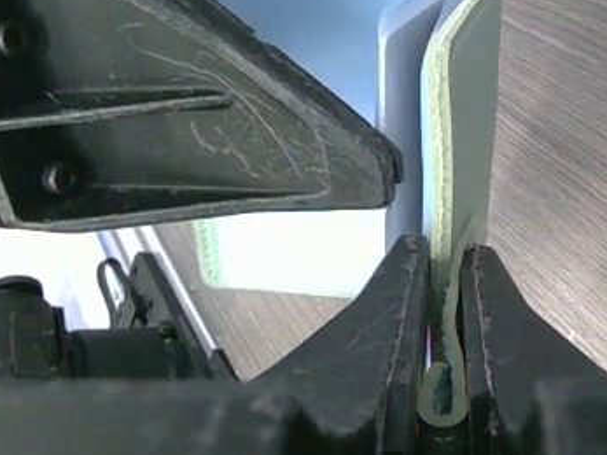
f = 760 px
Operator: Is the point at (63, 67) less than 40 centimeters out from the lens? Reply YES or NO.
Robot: YES.
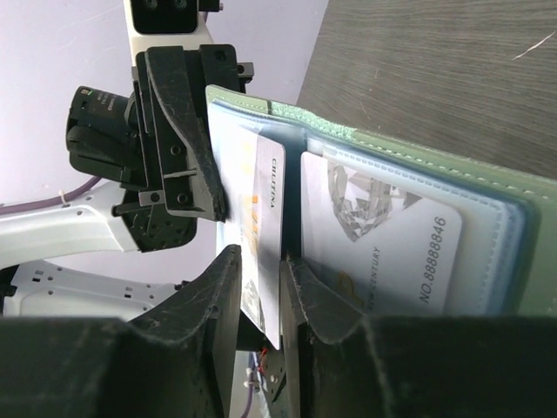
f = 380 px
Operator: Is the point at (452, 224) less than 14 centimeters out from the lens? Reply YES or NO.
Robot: YES.
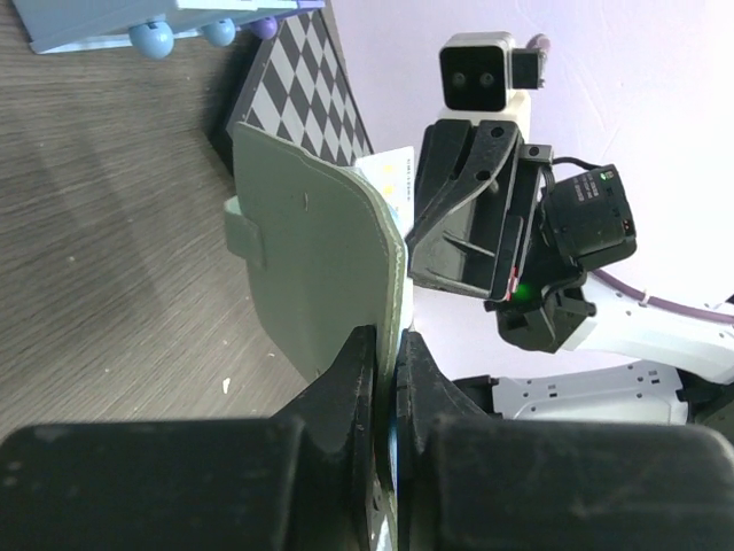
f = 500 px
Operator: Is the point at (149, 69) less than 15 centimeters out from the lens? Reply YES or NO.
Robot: NO.
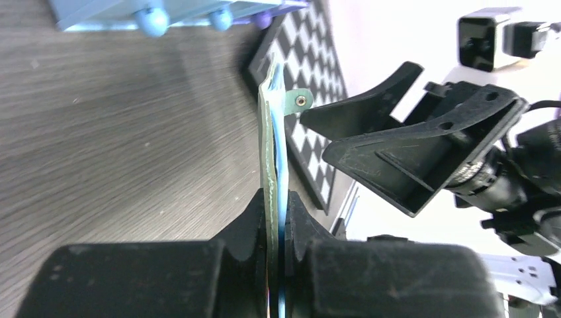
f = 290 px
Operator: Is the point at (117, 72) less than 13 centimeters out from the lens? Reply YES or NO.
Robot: NO.
